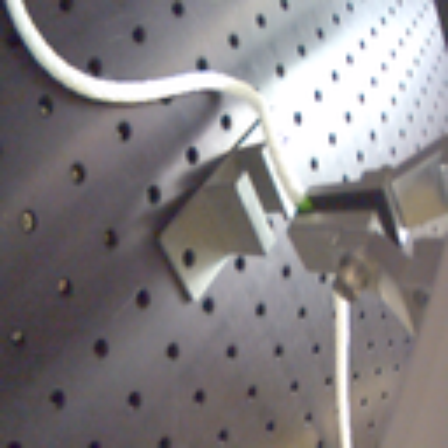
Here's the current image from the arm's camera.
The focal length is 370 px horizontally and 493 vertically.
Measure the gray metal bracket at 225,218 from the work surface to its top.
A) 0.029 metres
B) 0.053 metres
A
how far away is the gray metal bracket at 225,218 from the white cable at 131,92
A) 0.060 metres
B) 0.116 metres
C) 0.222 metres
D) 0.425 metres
A
